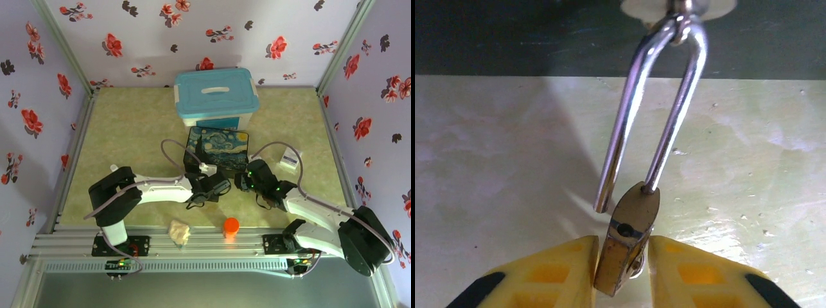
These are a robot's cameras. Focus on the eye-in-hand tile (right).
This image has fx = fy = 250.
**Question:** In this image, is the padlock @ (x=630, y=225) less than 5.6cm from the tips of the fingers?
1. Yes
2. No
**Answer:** 1. Yes

